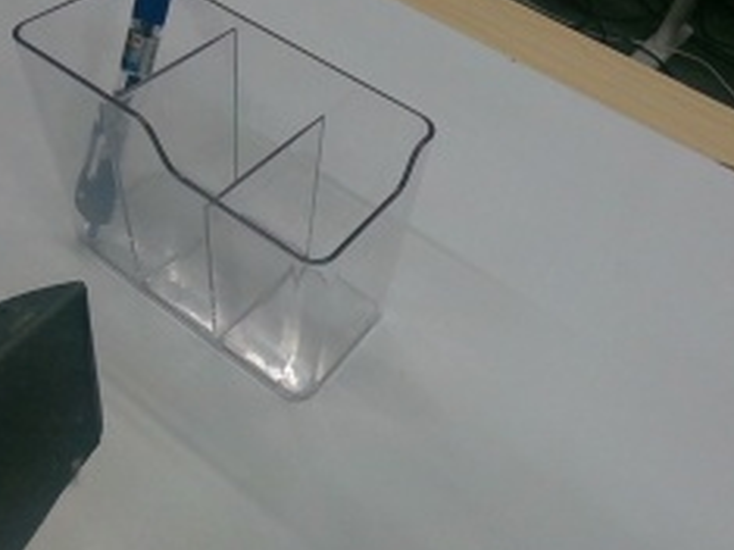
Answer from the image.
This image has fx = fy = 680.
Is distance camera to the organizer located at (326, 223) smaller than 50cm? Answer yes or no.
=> Yes.
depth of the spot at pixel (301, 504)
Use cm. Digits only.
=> 23.7
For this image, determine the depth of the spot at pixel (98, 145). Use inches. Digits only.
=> 8.7
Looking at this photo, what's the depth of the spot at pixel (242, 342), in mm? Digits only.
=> 252
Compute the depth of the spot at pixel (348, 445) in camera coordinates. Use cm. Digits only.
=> 25.2
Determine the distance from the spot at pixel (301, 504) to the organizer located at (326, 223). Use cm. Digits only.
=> 10.2
